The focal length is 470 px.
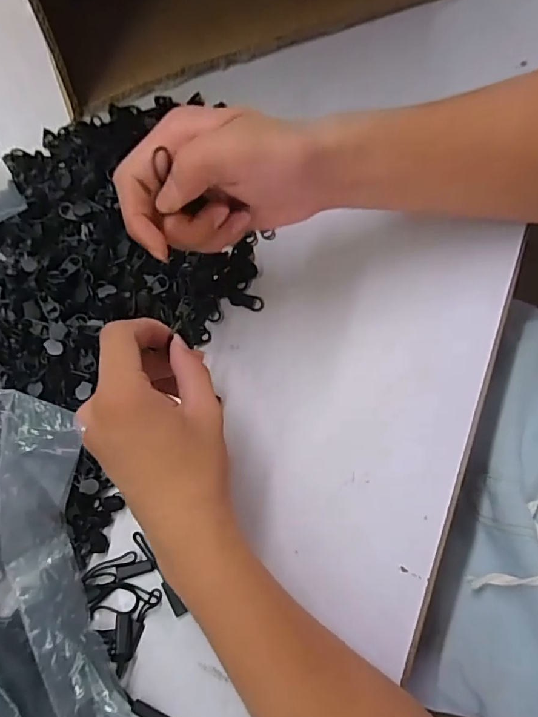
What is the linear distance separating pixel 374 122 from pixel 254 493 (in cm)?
22.5

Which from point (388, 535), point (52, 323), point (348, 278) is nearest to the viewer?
point (388, 535)

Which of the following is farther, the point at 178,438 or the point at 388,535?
the point at 388,535

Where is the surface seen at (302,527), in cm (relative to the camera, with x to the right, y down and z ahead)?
(2.2, 11.3, 29.3)

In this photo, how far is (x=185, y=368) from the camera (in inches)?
10.44

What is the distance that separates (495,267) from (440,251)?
39 mm

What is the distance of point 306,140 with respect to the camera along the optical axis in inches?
11.09

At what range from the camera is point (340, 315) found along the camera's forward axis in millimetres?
364

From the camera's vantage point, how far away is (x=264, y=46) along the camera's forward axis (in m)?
0.446

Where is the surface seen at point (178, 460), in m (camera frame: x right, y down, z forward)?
(-0.043, 0.051, 0.217)

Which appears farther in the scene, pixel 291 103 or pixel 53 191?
pixel 291 103

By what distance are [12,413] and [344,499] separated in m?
0.201

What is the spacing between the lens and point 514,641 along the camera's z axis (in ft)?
1.080

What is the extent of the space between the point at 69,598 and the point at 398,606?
205 millimetres

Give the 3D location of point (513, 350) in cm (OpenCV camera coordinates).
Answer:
(21.0, 0.2, 43.2)

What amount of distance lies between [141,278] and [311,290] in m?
0.122

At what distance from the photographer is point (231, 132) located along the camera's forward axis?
0.876ft

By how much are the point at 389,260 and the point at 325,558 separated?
0.724 feet

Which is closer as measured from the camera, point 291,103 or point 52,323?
point 52,323

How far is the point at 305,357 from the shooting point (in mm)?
349

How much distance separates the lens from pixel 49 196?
0.378 m

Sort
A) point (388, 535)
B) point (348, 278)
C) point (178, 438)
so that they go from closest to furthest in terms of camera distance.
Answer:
point (178, 438) → point (388, 535) → point (348, 278)

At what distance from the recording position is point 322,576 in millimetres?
280
